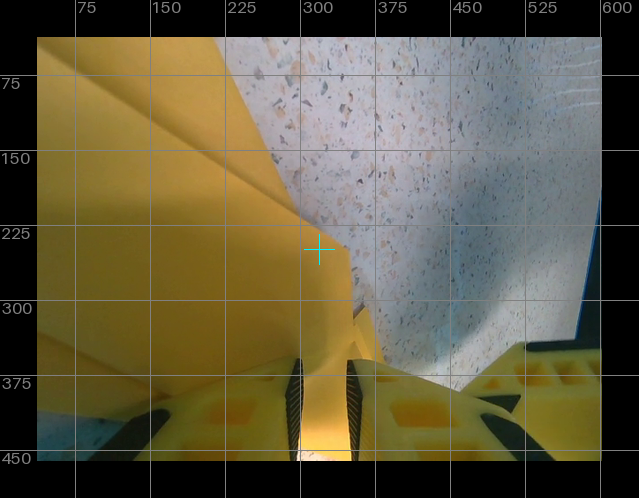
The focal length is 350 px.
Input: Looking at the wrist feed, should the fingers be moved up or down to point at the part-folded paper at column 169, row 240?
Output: Up.
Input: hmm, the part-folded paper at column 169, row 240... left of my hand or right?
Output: Left.
